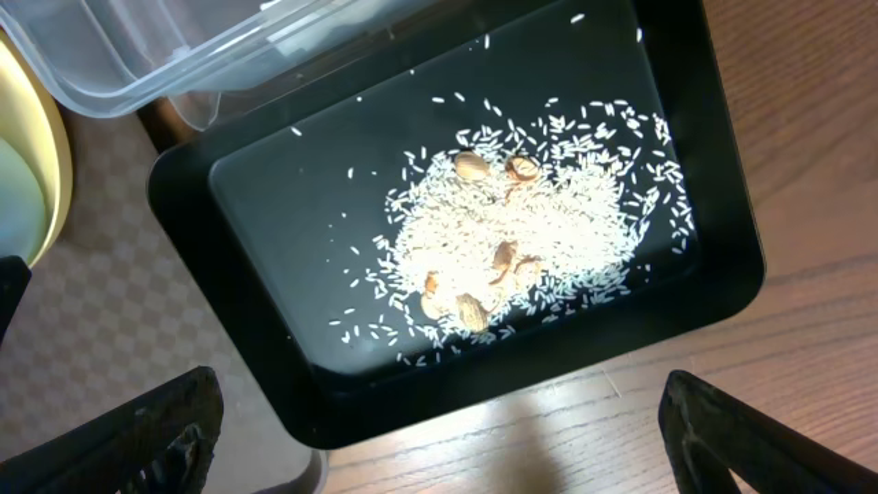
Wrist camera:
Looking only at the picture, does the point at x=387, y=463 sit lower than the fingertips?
Yes.
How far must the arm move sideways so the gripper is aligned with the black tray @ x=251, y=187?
Maybe 106mm to the left.
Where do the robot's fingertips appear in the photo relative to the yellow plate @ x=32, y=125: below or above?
The robot's fingertips appear below the yellow plate @ x=32, y=125 in the photo.
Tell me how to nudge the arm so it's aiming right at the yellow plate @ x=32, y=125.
You'd go 220mm to the left and 30mm up.
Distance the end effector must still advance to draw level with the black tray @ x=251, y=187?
Around 173mm to go.
